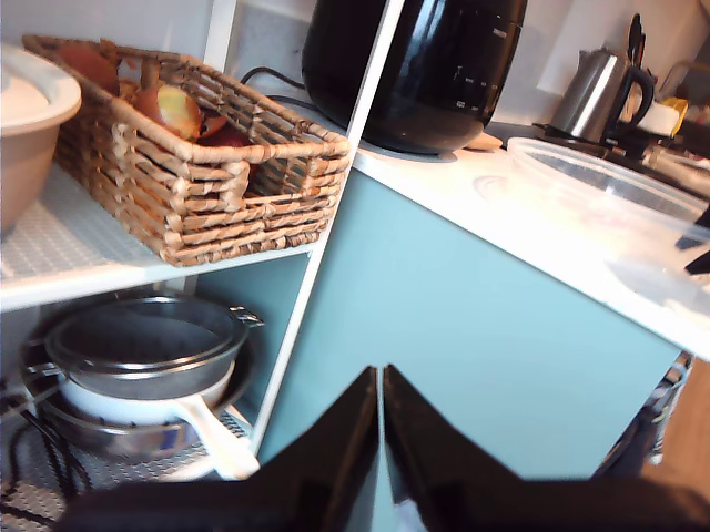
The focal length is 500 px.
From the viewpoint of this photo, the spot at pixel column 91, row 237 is 424 millimetres away.
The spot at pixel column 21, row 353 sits 550 millimetres from the camera.
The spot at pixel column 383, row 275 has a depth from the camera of 607 millimetres.
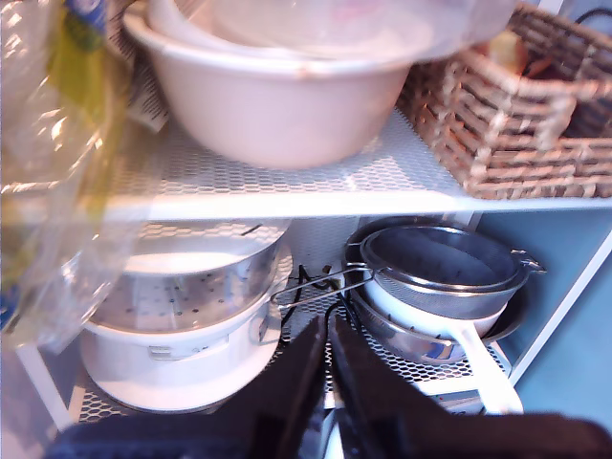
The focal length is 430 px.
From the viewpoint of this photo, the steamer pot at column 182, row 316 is 438 millimetres away.
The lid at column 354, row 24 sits 331 millimetres from the camera.
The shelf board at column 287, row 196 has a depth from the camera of 364 millimetres.
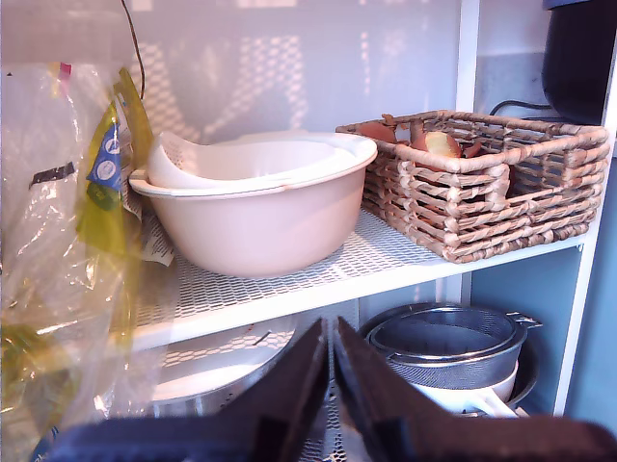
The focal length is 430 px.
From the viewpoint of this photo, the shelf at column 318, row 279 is 411 millimetres away.
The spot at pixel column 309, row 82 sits 629 millimetres from the camera.
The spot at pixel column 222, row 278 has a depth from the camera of 438 millimetres.
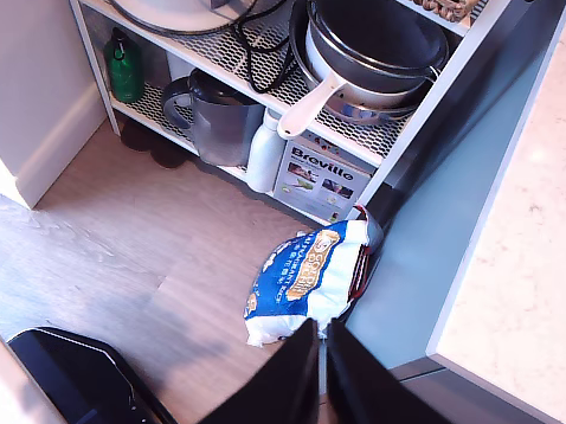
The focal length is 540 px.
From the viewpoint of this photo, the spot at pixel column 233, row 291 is 1241 millimetres away.
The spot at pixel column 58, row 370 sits 1060 millimetres from the camera.
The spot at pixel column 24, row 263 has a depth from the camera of 1215 millimetres.
